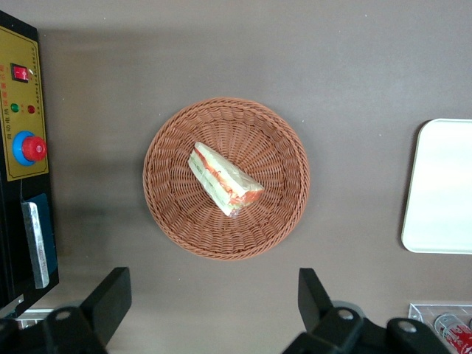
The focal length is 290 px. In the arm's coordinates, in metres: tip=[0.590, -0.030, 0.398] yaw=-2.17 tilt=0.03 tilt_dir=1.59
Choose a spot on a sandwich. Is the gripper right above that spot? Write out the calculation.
Sandwich: pixel (223, 180)
Going straight down, the gripper lands at: (234, 180)
Offset right in the picture ~ -0.017 m
Offset up in the picture ~ 0.000 m
Picture right, in the arm's axes = (cos(yaw), sin(yaw)) = (cos(-2.17), sin(-2.17)) = (-0.564, -0.826)
Picture up, in the arm's axes = (-sin(yaw), cos(yaw)) = (0.826, -0.564)
Move = offset right * picture right + offset up * picture up = -0.017 * (-0.564, -0.826) + 0.000 * (0.826, -0.564) = (0.010, 0.014) m
Goal = tip + move = (0.590, -0.030) + (0.010, 0.014) = (0.600, -0.016) m
Distance to move = sqrt(0.010**2 + 0.014**2) = 0.017 m
Lined up (within 0.02 m)? 0.017 < 0.02, so yes
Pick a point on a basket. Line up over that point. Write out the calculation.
Basket: pixel (169, 214)
Going straight down, the gripper lands at: (234, 180)
Offset right in the picture ~ -0.126 m
Offset up in the picture ~ -0.080 m
Picture right, in the arm's axes = (cos(yaw), sin(yaw)) = (cos(-2.17), sin(-2.17)) = (-0.564, -0.826)
Picture up, in the arm's axes = (-sin(yaw), cos(yaw)) = (0.826, -0.564)
Move = offset right * picture right + offset up * picture up = -0.126 * (-0.564, -0.826) + (-0.080) * (0.826, -0.564) = (0.005, 0.149) m
Goal = tip + move = (0.590, -0.030) + (0.005, 0.149) = (0.595, 0.119) m
Distance to move = sqrt(0.005**2 + 0.149**2) = 0.149 m
Already lined up (within 0.02 m)? 0.149 >= 0.02, so no
